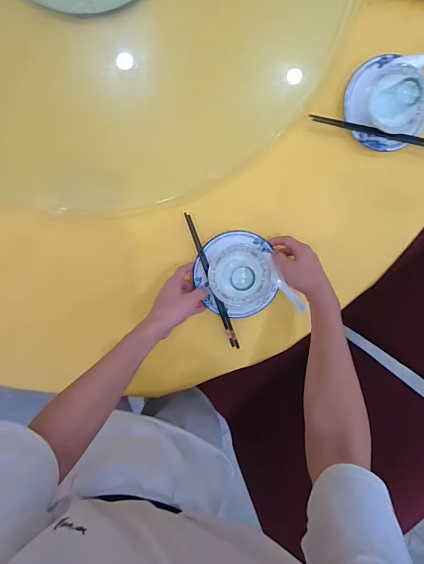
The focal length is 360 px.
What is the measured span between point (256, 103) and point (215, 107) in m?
0.076

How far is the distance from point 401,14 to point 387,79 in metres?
0.142

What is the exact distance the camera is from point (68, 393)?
469mm

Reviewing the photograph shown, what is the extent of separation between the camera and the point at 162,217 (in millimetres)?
719

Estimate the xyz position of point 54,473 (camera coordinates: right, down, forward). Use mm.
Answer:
(-172, 210, 394)

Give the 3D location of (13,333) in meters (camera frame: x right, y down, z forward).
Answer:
(-0.463, 0.121, 0.839)

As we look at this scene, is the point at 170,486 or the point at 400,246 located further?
the point at 400,246

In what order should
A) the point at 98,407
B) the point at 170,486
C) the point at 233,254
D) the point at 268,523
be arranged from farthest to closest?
the point at 268,523, the point at 233,254, the point at 170,486, the point at 98,407

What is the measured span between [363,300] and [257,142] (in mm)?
516

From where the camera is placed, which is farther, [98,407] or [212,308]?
[212,308]

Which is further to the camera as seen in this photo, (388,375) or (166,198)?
(388,375)

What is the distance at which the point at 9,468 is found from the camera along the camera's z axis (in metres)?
0.362

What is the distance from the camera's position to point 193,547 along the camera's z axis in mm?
344

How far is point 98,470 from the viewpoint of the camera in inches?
21.54

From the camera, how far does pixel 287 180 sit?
27.14 inches

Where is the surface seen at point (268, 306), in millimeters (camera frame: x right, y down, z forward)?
(114, 50, 731)

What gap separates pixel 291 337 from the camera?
28.57 inches

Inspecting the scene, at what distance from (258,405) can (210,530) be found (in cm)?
50.6

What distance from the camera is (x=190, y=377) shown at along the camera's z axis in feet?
2.391

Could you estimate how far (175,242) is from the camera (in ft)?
2.384

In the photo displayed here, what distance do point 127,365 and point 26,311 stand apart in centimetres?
44.6

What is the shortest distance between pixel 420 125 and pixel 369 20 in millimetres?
208

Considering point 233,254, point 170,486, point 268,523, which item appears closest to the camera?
point 170,486
